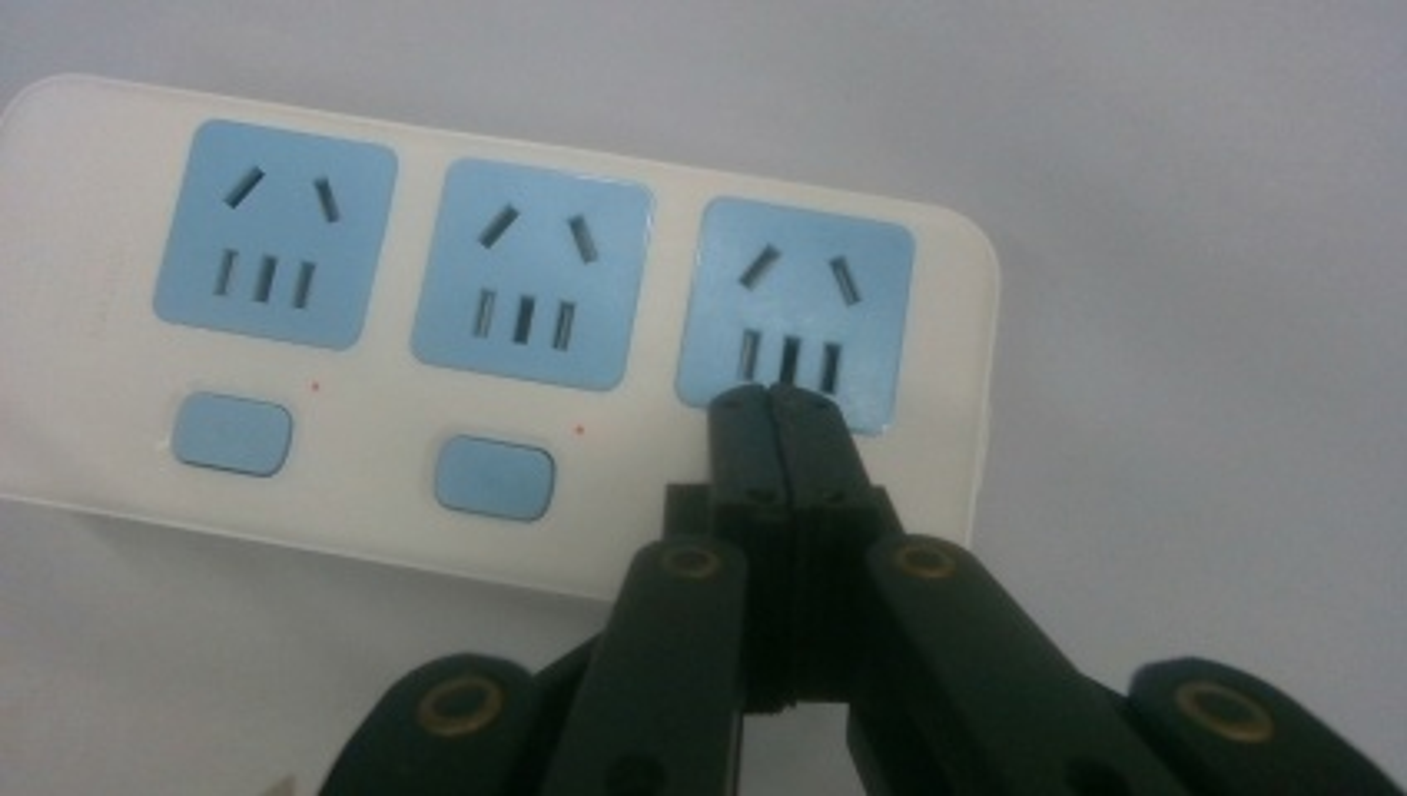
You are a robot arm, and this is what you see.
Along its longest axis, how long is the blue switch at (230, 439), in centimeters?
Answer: 1.7 centimeters
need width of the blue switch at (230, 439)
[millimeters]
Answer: 11 millimeters
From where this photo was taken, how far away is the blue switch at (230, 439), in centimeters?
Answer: 11.1 centimeters
